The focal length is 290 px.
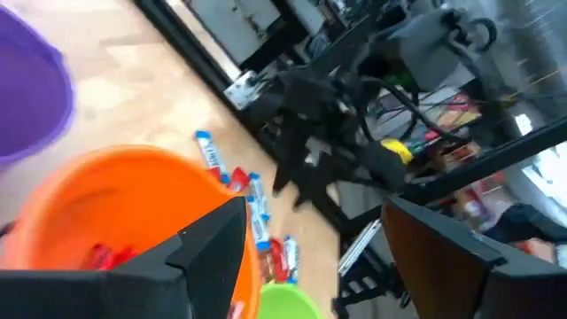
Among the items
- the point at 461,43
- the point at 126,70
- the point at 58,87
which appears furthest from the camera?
the point at 126,70

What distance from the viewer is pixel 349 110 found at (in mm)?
289

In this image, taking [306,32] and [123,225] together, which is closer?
[123,225]

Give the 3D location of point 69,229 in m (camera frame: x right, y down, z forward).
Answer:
(-0.173, 0.054, 0.228)

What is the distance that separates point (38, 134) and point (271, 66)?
104.9 cm

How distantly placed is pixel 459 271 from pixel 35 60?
0.976 feet

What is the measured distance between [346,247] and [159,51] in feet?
1.94

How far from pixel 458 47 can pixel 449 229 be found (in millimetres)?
228

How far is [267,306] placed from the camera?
12.03 inches

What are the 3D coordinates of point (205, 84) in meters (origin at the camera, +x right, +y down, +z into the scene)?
(-0.165, -0.159, 0.585)

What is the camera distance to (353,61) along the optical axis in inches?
12.04

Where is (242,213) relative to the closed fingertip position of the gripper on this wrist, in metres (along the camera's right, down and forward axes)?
(-0.025, -0.002, -0.014)

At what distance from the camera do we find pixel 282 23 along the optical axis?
112.8 cm

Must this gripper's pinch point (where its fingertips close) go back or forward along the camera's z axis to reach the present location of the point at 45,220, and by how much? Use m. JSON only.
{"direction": "forward", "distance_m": 0.045}

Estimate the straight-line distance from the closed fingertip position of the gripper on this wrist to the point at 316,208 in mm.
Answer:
605

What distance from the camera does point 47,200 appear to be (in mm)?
150

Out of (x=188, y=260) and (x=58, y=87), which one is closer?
(x=188, y=260)

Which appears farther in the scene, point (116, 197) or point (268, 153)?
point (268, 153)

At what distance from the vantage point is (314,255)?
589 millimetres

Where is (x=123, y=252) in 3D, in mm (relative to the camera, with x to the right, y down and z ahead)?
(-159, 89, 279)

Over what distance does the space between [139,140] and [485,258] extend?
41.0cm

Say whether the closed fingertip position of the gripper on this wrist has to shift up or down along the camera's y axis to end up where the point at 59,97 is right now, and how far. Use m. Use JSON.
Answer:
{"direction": "up", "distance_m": 0.067}

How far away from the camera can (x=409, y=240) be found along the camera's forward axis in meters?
0.09

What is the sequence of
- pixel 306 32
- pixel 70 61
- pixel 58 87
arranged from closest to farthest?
pixel 58 87
pixel 70 61
pixel 306 32

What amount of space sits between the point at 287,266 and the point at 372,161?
280mm

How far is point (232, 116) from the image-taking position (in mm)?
609

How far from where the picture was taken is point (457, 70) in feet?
0.89
